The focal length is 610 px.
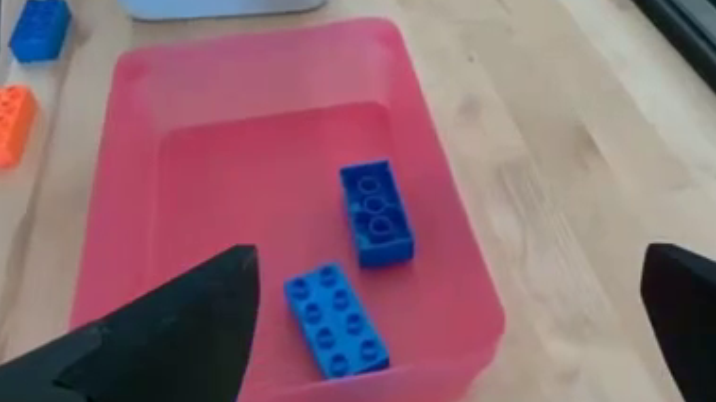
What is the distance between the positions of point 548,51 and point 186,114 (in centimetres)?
28.2

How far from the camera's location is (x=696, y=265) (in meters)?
0.091

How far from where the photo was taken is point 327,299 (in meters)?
0.318

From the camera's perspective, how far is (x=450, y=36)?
19.53 inches

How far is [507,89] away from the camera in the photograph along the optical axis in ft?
1.470

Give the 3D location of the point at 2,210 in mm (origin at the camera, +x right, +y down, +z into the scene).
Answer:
(-224, 5, 398)

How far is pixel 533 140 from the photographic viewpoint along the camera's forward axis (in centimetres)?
41.3

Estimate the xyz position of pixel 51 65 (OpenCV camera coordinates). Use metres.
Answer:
(-0.245, -0.110, 0.497)

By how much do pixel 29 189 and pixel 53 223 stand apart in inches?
1.50

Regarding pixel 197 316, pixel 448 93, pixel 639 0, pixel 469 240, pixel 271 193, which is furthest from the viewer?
pixel 639 0

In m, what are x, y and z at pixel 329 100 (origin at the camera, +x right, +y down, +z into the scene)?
(-0.020, -0.073, 0.440)

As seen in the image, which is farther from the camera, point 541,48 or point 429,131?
point 541,48

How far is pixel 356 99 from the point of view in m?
0.441

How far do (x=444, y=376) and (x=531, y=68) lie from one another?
0.284 meters

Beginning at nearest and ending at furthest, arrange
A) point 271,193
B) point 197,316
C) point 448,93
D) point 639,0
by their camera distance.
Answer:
point 197,316
point 271,193
point 448,93
point 639,0

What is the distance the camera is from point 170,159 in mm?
417

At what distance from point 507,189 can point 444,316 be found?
0.334 ft

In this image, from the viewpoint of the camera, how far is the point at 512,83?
1.484ft

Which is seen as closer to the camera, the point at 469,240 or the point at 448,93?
the point at 469,240

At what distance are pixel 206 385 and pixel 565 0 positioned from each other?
20.51 inches

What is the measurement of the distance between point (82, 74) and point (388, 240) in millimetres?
302

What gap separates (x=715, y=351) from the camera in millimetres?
84

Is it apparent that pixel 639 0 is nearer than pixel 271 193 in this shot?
No
